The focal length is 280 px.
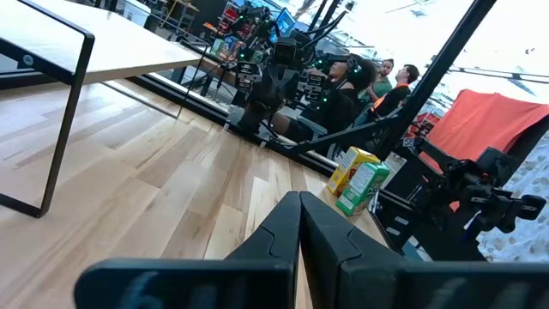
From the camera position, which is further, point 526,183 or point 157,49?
point 526,183

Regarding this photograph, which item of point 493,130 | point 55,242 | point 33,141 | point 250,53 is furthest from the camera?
point 493,130

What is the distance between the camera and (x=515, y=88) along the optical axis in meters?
3.869

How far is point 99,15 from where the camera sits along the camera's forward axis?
19.03 inches

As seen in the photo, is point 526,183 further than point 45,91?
Yes

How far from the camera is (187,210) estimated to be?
38.3 cm

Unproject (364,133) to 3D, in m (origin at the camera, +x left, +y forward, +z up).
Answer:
(-0.246, 0.778, 0.066)

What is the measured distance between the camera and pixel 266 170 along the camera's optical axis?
641mm

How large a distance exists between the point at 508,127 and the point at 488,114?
30.9 centimetres

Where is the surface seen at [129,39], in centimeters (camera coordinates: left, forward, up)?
(23.1, 43.2, 18.5)

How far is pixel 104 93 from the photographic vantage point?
0.577 m

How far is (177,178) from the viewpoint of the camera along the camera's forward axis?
1.440 ft

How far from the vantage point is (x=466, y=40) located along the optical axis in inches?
26.45

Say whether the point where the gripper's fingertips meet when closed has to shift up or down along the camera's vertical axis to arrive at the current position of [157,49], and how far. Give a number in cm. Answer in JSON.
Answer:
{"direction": "up", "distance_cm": 19.9}

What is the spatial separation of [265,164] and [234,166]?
0.111m

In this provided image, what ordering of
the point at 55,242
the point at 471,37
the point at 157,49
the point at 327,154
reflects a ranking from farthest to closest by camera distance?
the point at 327,154 > the point at 471,37 > the point at 157,49 > the point at 55,242

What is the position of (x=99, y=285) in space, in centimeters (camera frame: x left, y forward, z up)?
(2.3, 3.5, -1.6)

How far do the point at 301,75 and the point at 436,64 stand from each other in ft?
1.235

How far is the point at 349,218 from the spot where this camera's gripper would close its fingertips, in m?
0.554

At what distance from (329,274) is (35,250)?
0.286 m

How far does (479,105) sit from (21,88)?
3.778 meters

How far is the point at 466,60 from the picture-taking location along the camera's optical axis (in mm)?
4226

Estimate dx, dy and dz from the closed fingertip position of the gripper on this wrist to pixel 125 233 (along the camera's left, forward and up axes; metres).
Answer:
(0.173, 0.190, -0.064)

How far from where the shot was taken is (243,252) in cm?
6.1

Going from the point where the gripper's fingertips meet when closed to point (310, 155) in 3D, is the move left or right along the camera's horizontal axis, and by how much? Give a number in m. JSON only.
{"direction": "right", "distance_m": 0.093}

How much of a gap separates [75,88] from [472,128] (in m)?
3.610

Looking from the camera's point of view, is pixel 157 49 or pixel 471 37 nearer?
pixel 157 49
